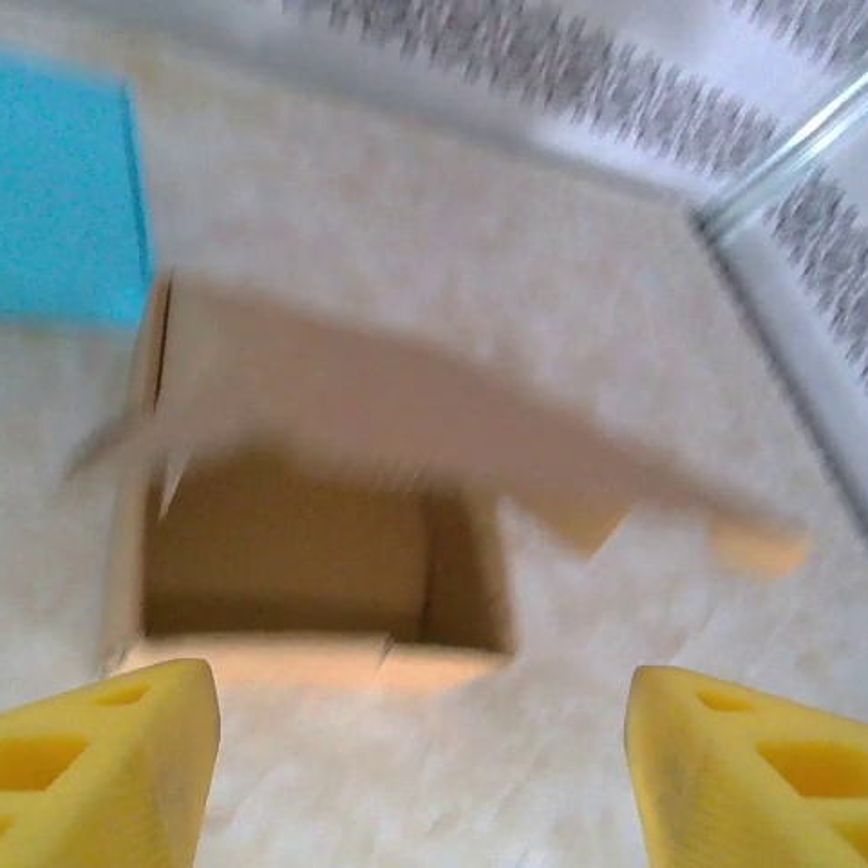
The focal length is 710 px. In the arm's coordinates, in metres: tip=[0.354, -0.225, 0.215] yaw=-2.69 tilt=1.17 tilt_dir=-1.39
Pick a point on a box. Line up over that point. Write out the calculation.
Box: at (320, 543)
Going straight down, the gripper lands at: (98, 849)
Offset right in the image: about 0.065 m
Offset up in the image: about 0.126 m
Image right, in the arm's axes = (cos(yaw), sin(yaw)) = (cos(-2.69), sin(-2.69)) = (-0.900, -0.436)
Image up, in the arm's axes = (-sin(yaw), cos(yaw)) = (0.436, -0.900)
Move = offset right * image right + offset up * image up = 0.065 * (-0.900, -0.436) + 0.126 * (0.436, -0.900) = (-0.004, -0.142) m
New position = tip + move = (0.354, -0.225) + (-0.004, -0.142) = (0.350, -0.367) m
Distance to move = sqrt((-0.004)^2 + (-0.142)^2) = 0.142 m
Lined up already (within 0.02 m)? 0.142 >= 0.02, so no
